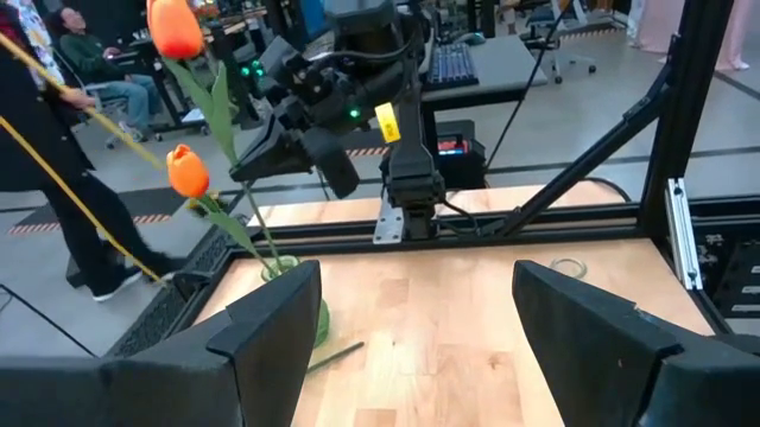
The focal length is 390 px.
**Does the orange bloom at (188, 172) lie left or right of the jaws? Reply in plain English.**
From what I can see, left.

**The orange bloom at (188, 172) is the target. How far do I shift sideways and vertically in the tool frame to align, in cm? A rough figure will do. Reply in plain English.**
It's 18cm left and 2cm down.

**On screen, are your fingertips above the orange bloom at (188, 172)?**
No.

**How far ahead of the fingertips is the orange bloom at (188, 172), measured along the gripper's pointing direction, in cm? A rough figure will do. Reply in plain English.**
23cm.

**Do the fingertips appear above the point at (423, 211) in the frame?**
No.

